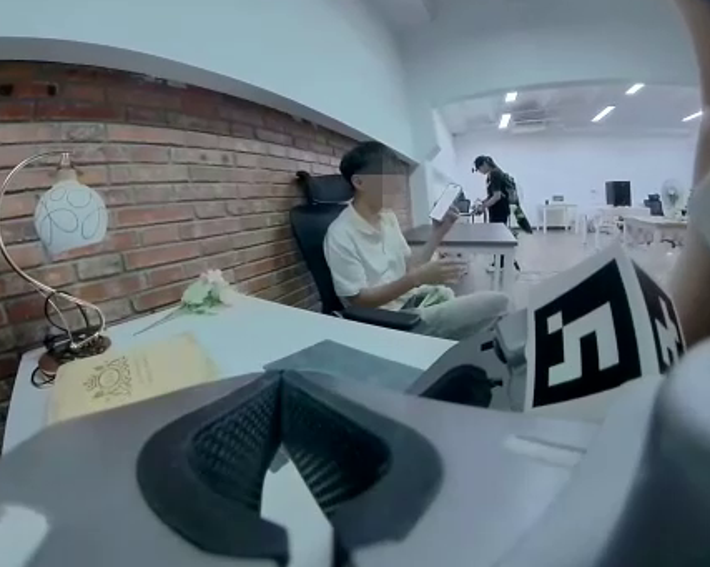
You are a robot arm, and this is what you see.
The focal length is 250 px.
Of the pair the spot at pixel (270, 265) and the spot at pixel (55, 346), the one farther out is the spot at pixel (270, 265).
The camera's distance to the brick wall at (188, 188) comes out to 23.4 inches.
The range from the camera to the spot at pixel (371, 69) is 60.4 inches.
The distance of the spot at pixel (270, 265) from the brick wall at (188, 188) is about 17.4 inches.
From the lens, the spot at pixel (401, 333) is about 19.1 inches away.
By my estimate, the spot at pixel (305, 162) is 43.3 inches from the camera.
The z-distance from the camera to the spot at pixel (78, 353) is 10.5 inches.
